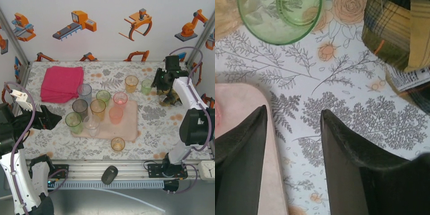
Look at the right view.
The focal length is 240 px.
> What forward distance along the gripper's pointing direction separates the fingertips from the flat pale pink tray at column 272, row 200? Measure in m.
About 0.014 m along the axis.
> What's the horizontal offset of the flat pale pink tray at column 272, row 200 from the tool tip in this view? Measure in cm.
Something like 3.4 cm left.
